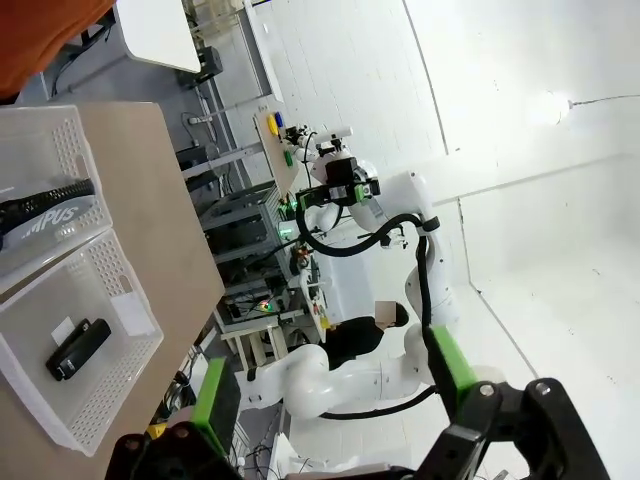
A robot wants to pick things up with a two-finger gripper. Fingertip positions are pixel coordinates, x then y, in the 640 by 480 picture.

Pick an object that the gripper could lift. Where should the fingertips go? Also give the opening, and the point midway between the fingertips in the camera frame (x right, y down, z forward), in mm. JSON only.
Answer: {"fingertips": [[61, 327], [91, 366]], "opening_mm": 79, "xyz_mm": [-357, 149, 433]}

